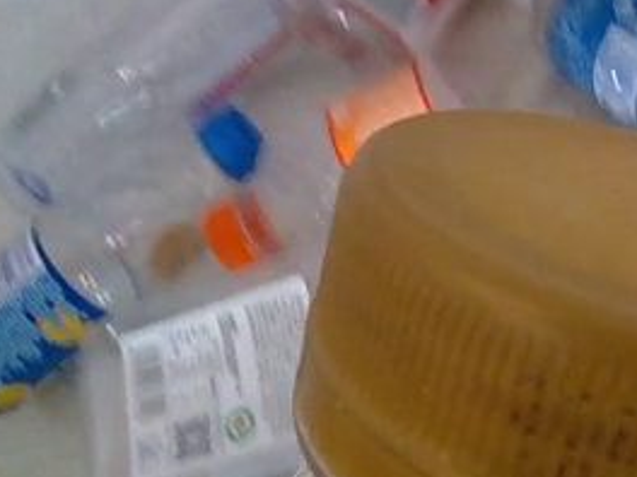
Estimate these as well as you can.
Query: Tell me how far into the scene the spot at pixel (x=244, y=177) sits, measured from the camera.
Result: 40.4cm
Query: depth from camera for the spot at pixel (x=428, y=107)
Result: 34.4cm
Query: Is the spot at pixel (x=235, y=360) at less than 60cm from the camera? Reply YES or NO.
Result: YES
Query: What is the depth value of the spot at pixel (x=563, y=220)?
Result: 6.4cm
